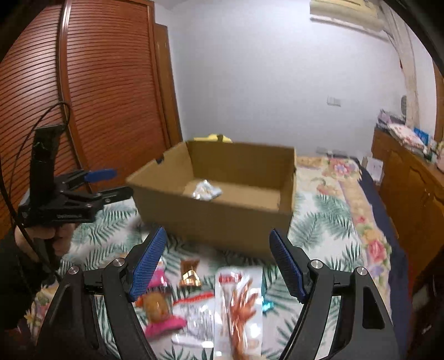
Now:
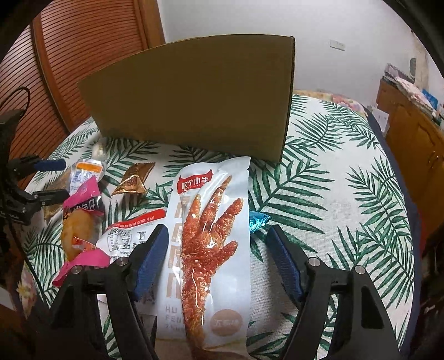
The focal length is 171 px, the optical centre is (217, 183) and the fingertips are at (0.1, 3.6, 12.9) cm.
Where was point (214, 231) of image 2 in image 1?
[246, 305]
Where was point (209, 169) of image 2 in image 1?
[239, 272]
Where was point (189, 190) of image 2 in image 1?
[228, 283]
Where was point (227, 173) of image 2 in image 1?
[249, 276]
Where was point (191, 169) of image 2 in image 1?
[227, 270]
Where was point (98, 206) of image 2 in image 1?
[168, 290]
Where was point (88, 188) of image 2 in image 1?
[158, 276]
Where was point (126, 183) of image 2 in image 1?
[188, 278]
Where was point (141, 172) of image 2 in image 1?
[194, 268]
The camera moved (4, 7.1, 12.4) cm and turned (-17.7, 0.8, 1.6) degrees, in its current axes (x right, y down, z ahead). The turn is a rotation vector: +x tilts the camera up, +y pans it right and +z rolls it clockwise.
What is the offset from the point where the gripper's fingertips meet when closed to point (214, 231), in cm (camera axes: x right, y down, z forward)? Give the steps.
Match in image 1: (246, 305)
Lens distortion: too large to triangulate
Depth ~ 10.8 cm
Right of the camera = (x - centre x) * depth / focal length = (214 - 217) * 10.8 / 171 = -0.2 cm
Down from the camera = (y - centre y) * depth / focal length = (231 - 183) * 10.8 / 171 = 3.0 cm
Offset = (right, down, depth) - fingertips = (-0.2, 3.0, 10.8) - (0.1, 3.6, 12.9) = (-0.3, -0.6, -2.1) cm
Between the fingers? maybe
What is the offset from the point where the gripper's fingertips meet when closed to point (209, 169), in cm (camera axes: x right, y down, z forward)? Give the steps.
Match in image 1: (239, 272)
Lens distortion: too large to triangulate
Depth ~ 14.5 cm
Right of the camera = (x - centre x) * depth / focal length = (209 - 217) * 14.5 / 171 = -0.7 cm
Down from the camera = (y - centre y) * depth / focal length = (169 - 183) * 14.5 / 171 = -1.2 cm
Offset = (right, down, depth) - fingertips = (-0.7, -1.2, 14.5) - (0.1, 3.6, 12.9) = (-0.8, -4.8, 1.6) cm
Between the fingers? no
